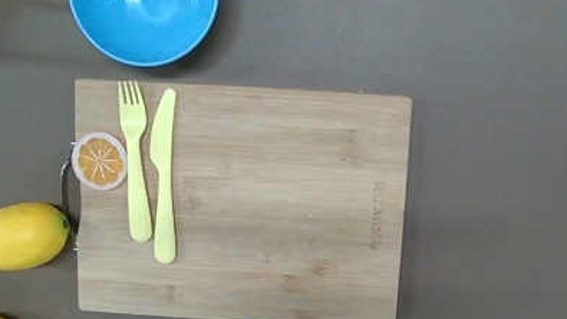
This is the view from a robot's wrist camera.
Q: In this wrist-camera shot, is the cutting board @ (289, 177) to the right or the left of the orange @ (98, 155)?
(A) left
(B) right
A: B
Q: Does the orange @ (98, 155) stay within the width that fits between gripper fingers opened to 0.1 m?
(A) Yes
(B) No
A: A
